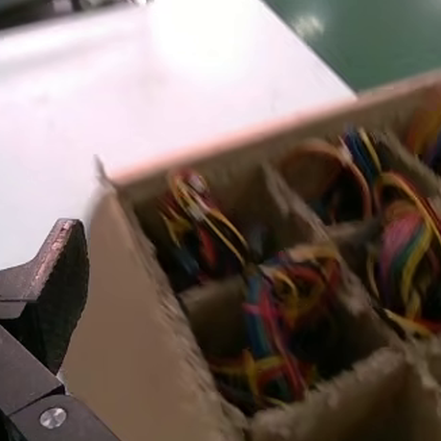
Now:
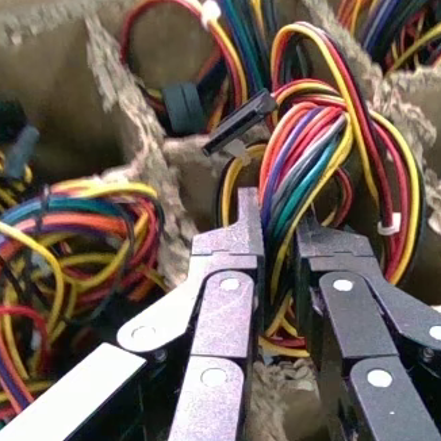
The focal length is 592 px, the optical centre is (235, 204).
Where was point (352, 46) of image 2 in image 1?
[422, 168]
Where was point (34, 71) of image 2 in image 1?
[229, 196]
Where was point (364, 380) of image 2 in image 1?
on the gripper
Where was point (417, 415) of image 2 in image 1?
on the gripper
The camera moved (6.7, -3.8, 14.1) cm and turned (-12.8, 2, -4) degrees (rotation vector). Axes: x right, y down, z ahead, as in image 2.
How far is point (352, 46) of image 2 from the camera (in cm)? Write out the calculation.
Same point in image 1: (422, 168)
Lens distortion: small
With the camera's turn undone = (422, 168) rotated by (12.8, -2, 4) degrees = (413, 45)
Shift in x = 413 − 352 = 61 px
Pixels from centre = 413 − 235 = 178 px
Depth = (focal length × move right − pixels from centre × move ahead) ÷ shift = (592 × 6.7 − 178 × 14.1) ÷ 61 = (3966.4 − 2509.8) ÷ 61 = 1456.6 ÷ 61 = 23.9 cm
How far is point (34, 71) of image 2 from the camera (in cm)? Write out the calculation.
Same point in image 1: (229, 196)
Lens distortion: small
With the camera's turn undone = (229, 196) rotated by (12.8, -2, 4) degrees = (213, 60)
Shift in x = 213 − 34 = 179 px
Pixels from centre = 213 − 235 = -22 px
Depth = (focal length × move right − pixels from centre × move ahead) ÷ shift = (592 × 6.7 − (-22) × 14.1) ÷ 179 = (3966.4 − (-310.2)) ÷ 179 = 4276.6 ÷ 179 = 23.9 cm
